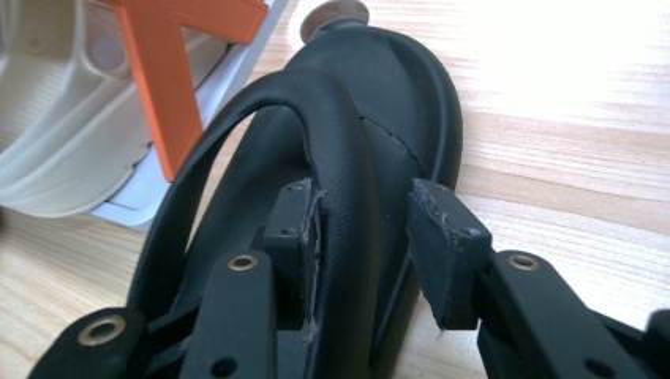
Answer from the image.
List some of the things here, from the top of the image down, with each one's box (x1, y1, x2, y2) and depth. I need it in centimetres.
1. orange plastic part: [107, 0, 269, 182]; 17.2 cm
2. white plastic clog: [0, 0, 228, 218]; 17.8 cm

